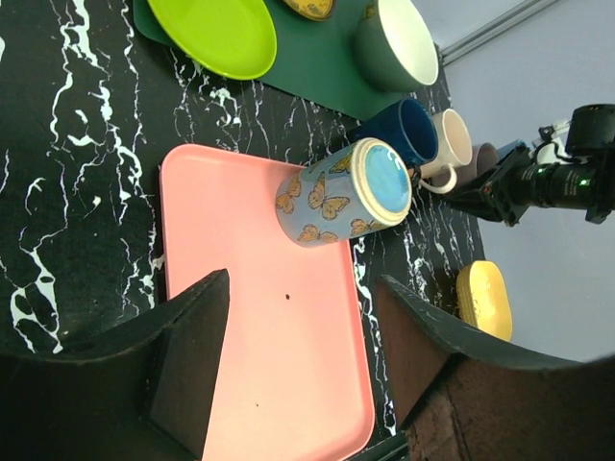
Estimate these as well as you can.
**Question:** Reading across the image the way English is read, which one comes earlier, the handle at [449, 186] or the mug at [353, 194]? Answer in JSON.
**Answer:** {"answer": "the mug"}

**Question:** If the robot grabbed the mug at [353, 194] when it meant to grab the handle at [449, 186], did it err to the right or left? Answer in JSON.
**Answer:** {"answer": "left"}

